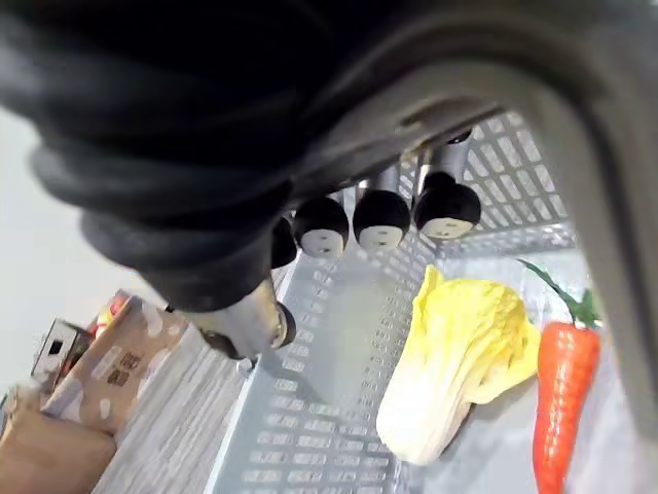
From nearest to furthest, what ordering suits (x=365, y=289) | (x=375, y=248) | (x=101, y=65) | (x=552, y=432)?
(x=101, y=65)
(x=375, y=248)
(x=552, y=432)
(x=365, y=289)

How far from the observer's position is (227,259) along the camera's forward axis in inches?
2.48

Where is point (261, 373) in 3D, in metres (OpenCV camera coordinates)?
(-0.043, 0.082, 0.223)

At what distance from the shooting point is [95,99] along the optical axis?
0.04 metres

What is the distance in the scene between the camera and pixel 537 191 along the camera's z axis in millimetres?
272

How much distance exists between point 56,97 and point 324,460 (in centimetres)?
28.6

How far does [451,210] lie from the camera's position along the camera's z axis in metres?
0.12

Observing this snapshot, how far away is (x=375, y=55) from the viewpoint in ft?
0.17

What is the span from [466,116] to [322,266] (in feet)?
0.67

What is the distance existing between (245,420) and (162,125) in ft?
0.70

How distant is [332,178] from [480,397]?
0.25 m

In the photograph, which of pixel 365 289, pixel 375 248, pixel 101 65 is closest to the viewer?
pixel 101 65

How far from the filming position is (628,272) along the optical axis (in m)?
0.05

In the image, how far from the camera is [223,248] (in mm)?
61

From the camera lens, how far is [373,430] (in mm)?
291

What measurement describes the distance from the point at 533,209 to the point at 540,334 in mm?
116

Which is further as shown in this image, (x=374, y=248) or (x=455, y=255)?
(x=455, y=255)

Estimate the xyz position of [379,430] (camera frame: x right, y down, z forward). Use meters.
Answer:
(0.052, 0.151, 0.275)

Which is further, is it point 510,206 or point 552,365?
point 510,206

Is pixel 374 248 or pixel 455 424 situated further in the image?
pixel 455 424

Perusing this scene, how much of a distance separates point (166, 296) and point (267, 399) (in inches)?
7.15

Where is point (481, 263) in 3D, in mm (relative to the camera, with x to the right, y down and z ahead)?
(177, 5, 343)

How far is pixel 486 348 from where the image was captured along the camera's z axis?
25.0cm
